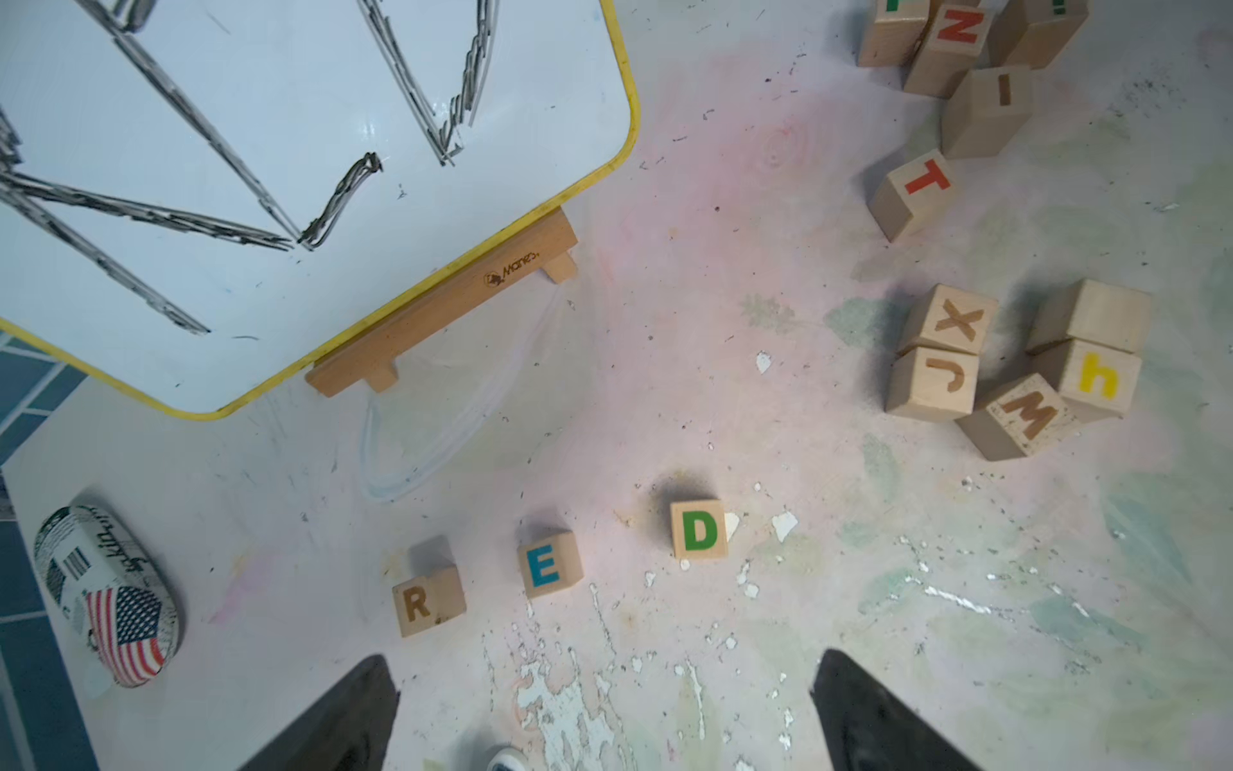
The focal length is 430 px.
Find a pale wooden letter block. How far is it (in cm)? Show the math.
Position in the image: (918, 191)
Edges: (898, 168), (929, 222)
Span in pixels = √((929 − 898)² + (222 − 168)²) = 62 px
True span ≈ 3.4 cm
Depth = focal length × true span / span in pixels = 430 × 3.4 / 62 = 23.6 cm
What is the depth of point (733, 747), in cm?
24.3
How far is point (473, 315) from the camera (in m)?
0.318
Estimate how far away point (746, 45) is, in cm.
30.5
